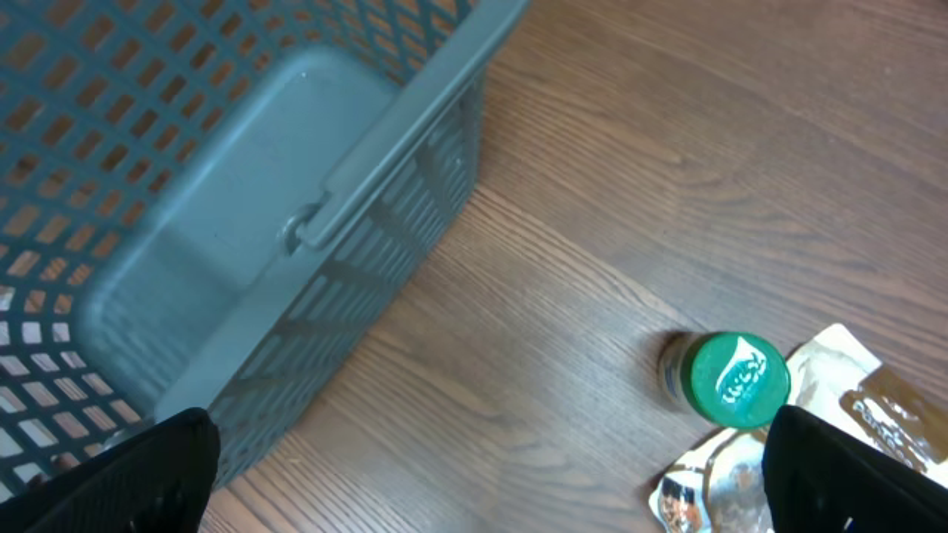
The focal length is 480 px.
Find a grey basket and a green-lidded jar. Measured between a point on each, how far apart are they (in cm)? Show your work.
Grey basket: pixel (239, 141), depth ≈ 44.4 cm
Green-lidded jar: pixel (722, 369), depth ≈ 32.3 cm
Difference across the image ≈ 42.9 cm
Depth difference = 44.4 - 32.3 = 12.1 cm
Straight-line distance = √(difference across the image² + depth difference²) = √(42.9² + 12.1²) = 44.6 cm
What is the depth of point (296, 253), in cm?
18.3
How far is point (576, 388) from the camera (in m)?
0.414
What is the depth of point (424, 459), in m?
0.416
